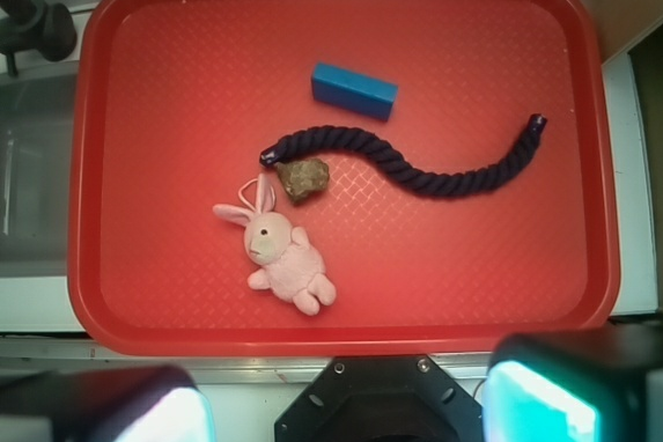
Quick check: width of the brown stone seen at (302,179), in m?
0.034
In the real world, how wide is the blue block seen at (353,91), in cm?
2.7
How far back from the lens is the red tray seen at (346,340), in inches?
10.5
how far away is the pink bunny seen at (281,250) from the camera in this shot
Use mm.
254
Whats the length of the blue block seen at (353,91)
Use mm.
59
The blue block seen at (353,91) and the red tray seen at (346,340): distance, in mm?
174
